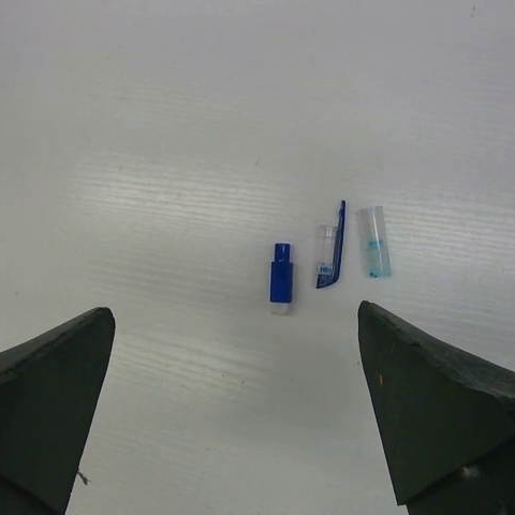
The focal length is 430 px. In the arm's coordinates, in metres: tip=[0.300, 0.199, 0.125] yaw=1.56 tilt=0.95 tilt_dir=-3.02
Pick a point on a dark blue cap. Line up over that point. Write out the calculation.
Dark blue cap: at (280, 279)
Going straight down, the gripper lands at: (272, 303)
Gap right in the image: about 0.007 m
Gap up in the image: about 0.014 m
Image right, in the arm's axes = (cos(yaw), sin(yaw)) = (cos(1.56), sin(1.56)) = (0.011, 1.000)
Image up, in the arm's axes = (-sin(yaw), cos(yaw)) = (-1.000, 0.011)
Move = gap right * image right + gap up * image up = 0.007 * (0.011, 1.000) + 0.014 * (-1.000, 0.011) = (-0.014, 0.007) m
Target = tip + move = (0.300, 0.199) + (-0.014, 0.007) = (0.286, 0.206) m
Length of the move = sqrt((-0.014)^2 + 0.007^2) = 0.016 m
Lined up to begin with (within 0.02 m)? 0.016 < 0.02, so yes
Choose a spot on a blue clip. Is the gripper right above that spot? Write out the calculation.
Blue clip: at (330, 258)
Going straight down, the gripper lands at: (272, 303)
Gap right in the image: about 0.035 m
Gap up in the image: about 0.025 m
Image right, in the arm's axes = (cos(yaw), sin(yaw)) = (cos(1.56), sin(1.56)) = (0.011, 1.000)
Image up, in the arm's axes = (-sin(yaw), cos(yaw)) = (-1.000, 0.011)
Move = gap right * image right + gap up * image up = 0.035 * (0.011, 1.000) + 0.025 * (-1.000, 0.011) = (-0.025, 0.035) m
Target = tip + move = (0.300, 0.199) + (-0.025, 0.035) = (0.275, 0.234) m
Length of the move = sqrt((-0.025)^2 + 0.035^2) = 0.043 m
Lined up (within 0.02 m)? 0.043 >= 0.02, so no
